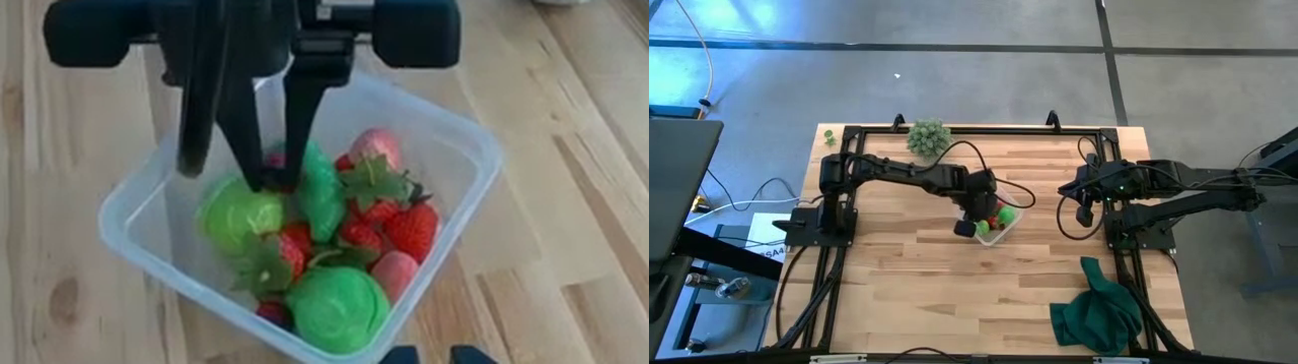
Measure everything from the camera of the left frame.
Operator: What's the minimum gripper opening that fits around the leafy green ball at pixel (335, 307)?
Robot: 5.1 centimetres
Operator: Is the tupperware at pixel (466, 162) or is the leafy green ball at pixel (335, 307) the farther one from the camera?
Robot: the tupperware
